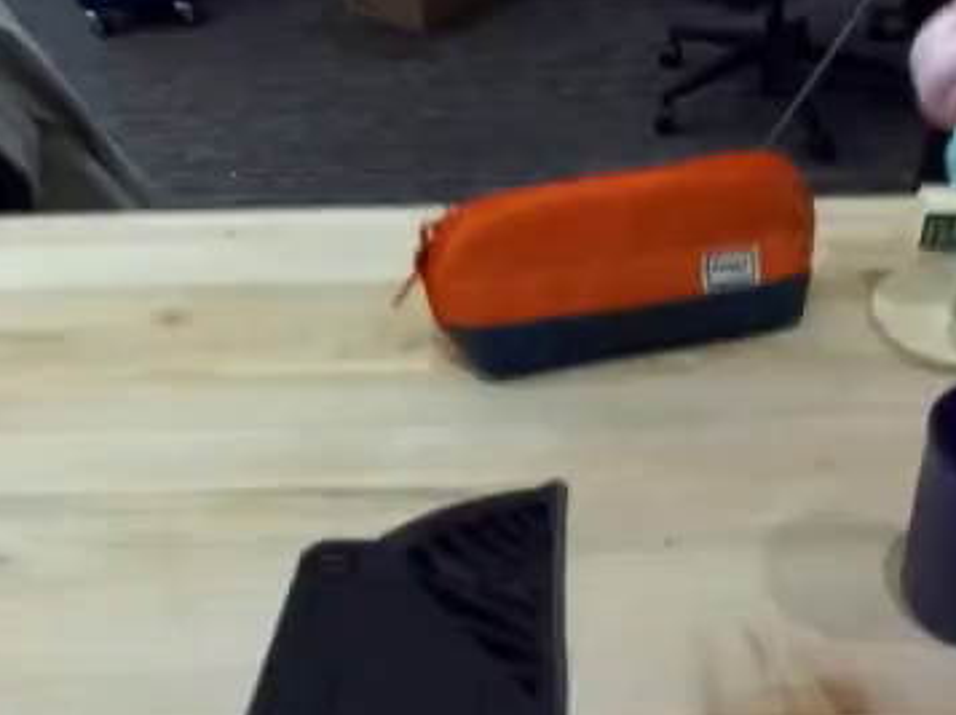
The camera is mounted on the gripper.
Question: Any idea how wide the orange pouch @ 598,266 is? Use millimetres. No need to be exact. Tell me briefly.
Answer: Best guess: 105 mm.

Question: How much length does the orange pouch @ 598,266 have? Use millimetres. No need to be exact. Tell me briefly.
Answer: Approximately 231 mm.

